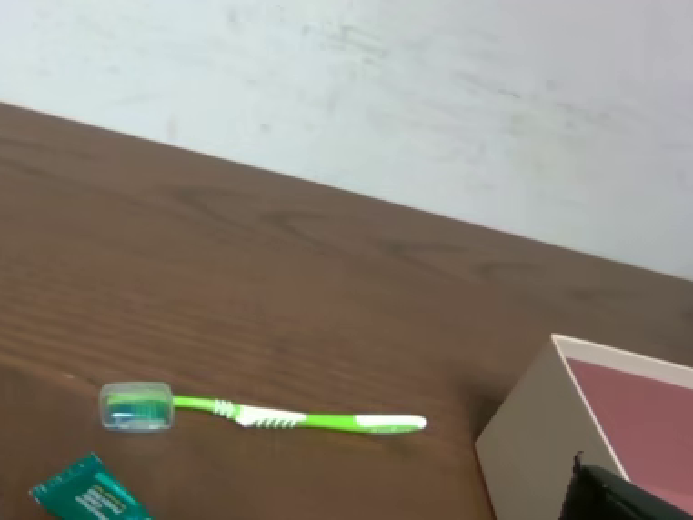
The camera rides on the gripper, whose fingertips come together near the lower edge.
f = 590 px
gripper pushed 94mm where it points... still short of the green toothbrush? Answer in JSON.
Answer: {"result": true}
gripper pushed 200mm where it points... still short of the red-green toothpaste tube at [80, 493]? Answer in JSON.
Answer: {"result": false}
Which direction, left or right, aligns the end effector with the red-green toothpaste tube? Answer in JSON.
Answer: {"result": "left"}
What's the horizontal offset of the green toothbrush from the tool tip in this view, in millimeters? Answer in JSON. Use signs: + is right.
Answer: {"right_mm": -68}
